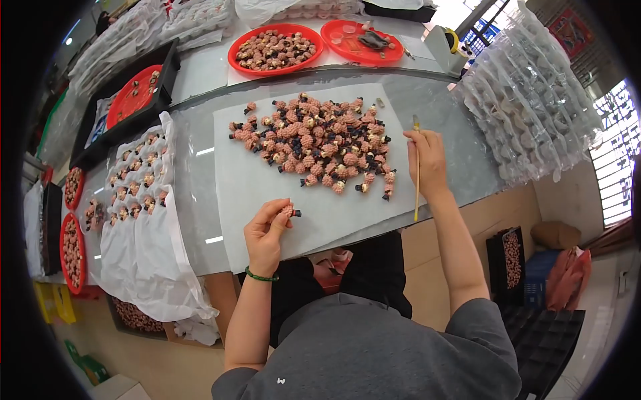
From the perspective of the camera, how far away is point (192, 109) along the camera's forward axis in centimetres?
37.1

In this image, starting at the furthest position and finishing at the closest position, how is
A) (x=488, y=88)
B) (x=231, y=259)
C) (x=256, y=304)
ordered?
(x=488, y=88) > (x=231, y=259) > (x=256, y=304)

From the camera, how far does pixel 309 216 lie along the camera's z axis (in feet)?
1.166

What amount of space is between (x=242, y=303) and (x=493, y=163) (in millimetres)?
682

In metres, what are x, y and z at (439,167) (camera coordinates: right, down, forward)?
(0.169, -0.053, 0.299)

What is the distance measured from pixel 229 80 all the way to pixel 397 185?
1.544 ft

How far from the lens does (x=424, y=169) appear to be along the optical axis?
30.7 cm

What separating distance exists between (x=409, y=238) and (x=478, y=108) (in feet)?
2.981

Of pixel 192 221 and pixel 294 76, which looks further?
pixel 294 76

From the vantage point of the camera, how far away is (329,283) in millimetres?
612

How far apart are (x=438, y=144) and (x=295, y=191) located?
26.0 cm

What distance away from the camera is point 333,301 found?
410 mm

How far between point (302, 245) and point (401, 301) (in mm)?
325

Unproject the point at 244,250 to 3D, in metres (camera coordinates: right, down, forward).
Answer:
(-0.152, 0.085, 0.312)

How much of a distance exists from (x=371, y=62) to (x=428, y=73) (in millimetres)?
202

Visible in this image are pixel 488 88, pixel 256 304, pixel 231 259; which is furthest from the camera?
pixel 488 88

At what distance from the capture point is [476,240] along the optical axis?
1.329m

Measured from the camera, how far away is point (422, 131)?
31.0 centimetres

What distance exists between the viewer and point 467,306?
0.238m

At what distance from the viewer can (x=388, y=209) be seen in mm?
371

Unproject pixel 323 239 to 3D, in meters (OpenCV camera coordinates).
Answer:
(-0.020, 0.068, 0.348)
